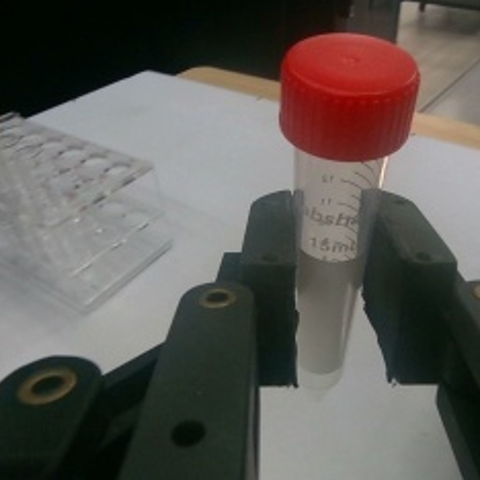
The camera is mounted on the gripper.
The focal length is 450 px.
> camera to the red cap at (349, 76) distance pls
I need it in inches.
roughly 2.5 in
> width of the red cap at (349, 76)? I need it in inches.
roughly 0.8 in
